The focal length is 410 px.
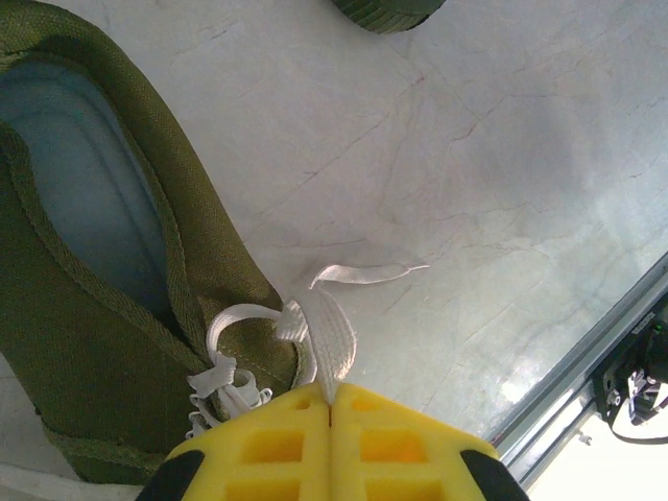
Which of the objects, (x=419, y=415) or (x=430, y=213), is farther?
(x=430, y=213)

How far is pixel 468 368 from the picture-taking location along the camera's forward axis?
1.018ft

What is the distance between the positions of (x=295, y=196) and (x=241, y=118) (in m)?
0.048

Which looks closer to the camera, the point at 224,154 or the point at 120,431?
the point at 120,431

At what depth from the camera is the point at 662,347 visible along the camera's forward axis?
433mm

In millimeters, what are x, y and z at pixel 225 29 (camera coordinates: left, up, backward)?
(47, 103, -188)

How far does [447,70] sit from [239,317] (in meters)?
0.213

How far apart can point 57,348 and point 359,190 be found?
0.538ft

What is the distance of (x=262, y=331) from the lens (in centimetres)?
15.0

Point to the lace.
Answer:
(332, 340)

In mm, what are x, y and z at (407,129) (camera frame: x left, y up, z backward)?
(-49, 75, -250)

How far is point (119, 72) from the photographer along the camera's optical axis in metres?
0.129

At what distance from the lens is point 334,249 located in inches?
9.25

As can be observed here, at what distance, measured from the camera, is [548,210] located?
33.7 cm

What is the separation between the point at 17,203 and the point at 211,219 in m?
0.061

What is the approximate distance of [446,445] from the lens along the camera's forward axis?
0.065 meters

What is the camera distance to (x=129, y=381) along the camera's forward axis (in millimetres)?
145

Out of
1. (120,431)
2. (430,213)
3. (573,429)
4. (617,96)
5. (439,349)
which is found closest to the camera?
(120,431)
